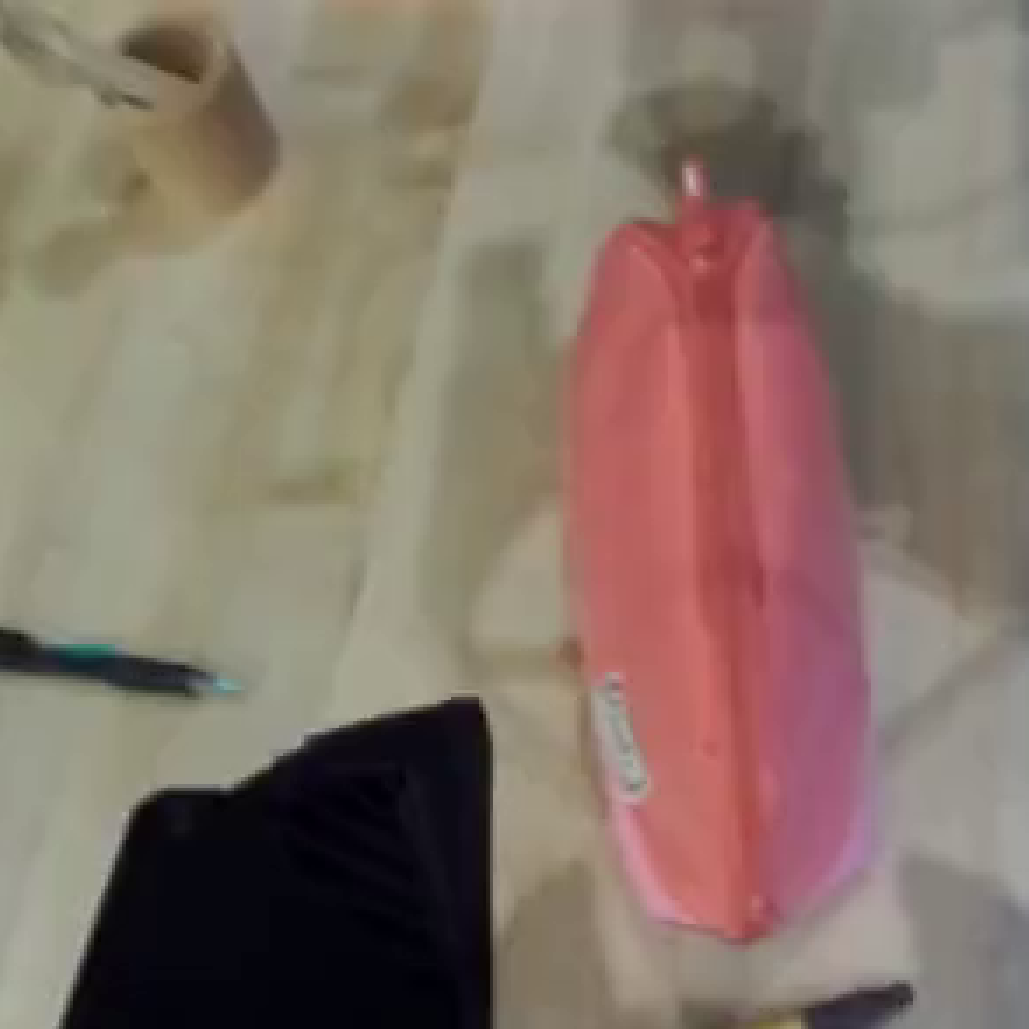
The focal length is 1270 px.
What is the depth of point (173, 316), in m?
0.536
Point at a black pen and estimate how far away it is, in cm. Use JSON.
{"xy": [64, 656], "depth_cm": 47.5}
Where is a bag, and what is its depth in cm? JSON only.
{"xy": [722, 579], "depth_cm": 34.8}
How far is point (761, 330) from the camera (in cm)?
38.1
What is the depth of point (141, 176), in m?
0.570
